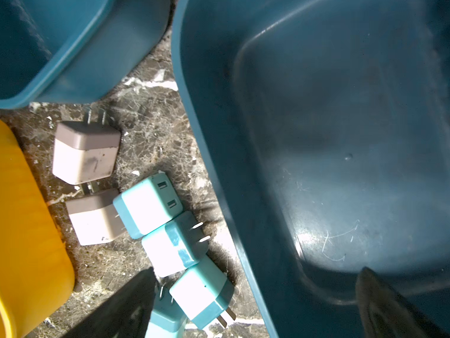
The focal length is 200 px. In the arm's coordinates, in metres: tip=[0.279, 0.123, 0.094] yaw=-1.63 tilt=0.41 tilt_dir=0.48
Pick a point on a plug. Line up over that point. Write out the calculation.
Plug: pixel (201, 291)
Going straight down, the gripper lands at: (271, 225)
Gap right in the image ≈ -0.059 m
Gap up in the image ≈ -0.062 m
Image right, in the arm's axes = (cos(yaw), sin(yaw)) = (cos(-1.63), sin(-1.63)) = (-0.059, -0.998)
Image up, in the arm's axes = (-sin(yaw), cos(yaw)) = (0.998, -0.059)
Move = gap right × image right + gap up × image up = -0.059 × (-0.059, -0.998) + (-0.062) × (0.998, -0.059) = (-0.058, 0.063) m
Goal = tip + move = (0.279, 0.123) + (-0.058, 0.063) = (0.221, 0.186) m
Length of the move = √((-0.058)² + 0.063²) = 0.086 m
Lined up before the move (within 0.02 m)? 0.086 ≥ 0.02, so no
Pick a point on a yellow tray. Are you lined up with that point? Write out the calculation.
Yellow tray: pixel (22, 267)
Going straight down, the gripper lands at: (271, 225)
Gap right in the image ≈ -0.223 m
Gap up in the image ≈ -0.048 m
Image right, in the arm's axes = (cos(yaw), sin(yaw)) = (cos(-1.63), sin(-1.63)) = (-0.059, -0.998)
Image up, in the arm's axes = (-sin(yaw), cos(yaw)) = (0.998, -0.059)
Move = gap right × image right + gap up × image up = -0.223 × (-0.059, -0.998) + (-0.048) × (0.998, -0.059) = (-0.035, 0.225) m
Goal = tip + move = (0.279, 0.123) + (-0.035, 0.225) = (0.244, 0.348) m
Length of the move = √((-0.035)² + 0.225²) = 0.228 m
Lined up (within 0.02 m)? 0.228 ≥ 0.02, so no
